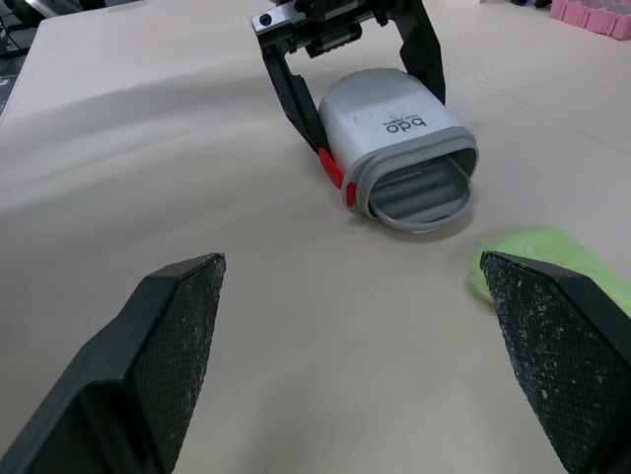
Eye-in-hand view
Query: What's the white-and-grey plastic soap case's width?
Result: The white-and-grey plastic soap case: about 6.6 cm.
Query: Find the depth of the green soap bar.
Result: The green soap bar sits about 15.2 cm away.
Query: How far away from the viewer does the white-and-grey plastic soap case sit?
Result: I'd say 18.2 cm.
